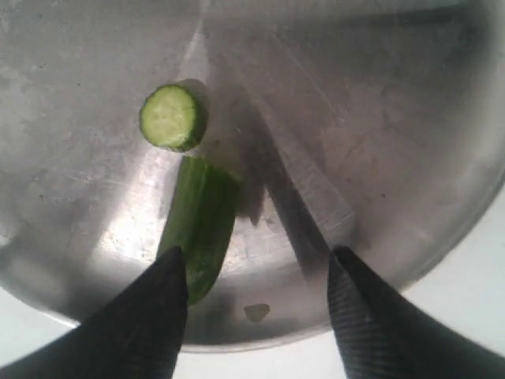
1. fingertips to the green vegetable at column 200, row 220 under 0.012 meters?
no
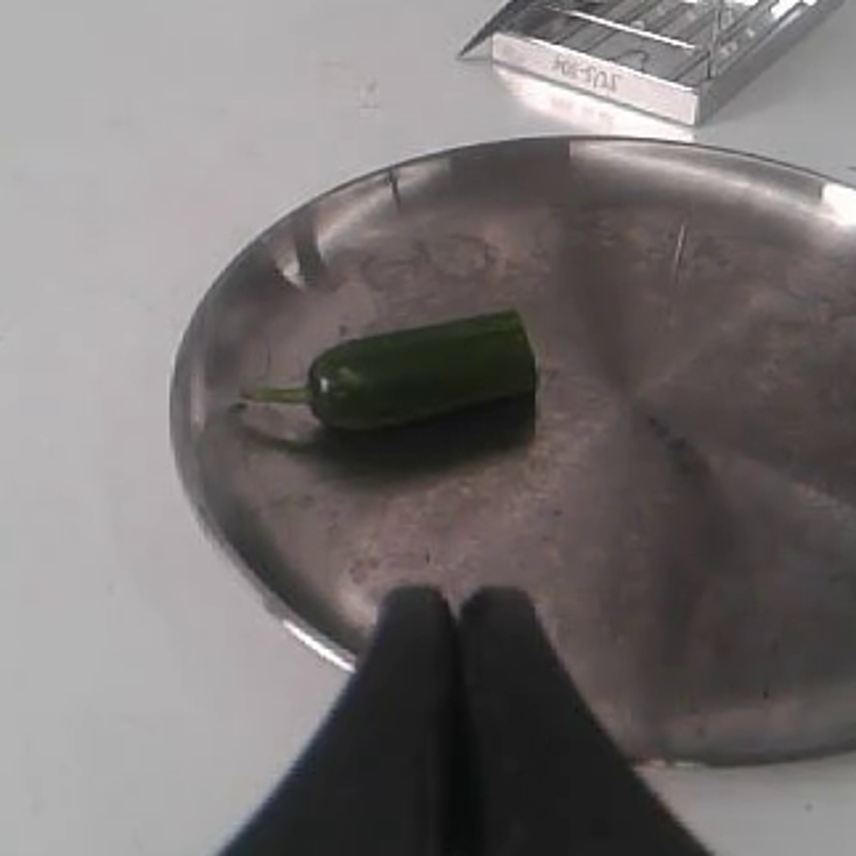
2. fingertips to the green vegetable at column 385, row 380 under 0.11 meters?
no
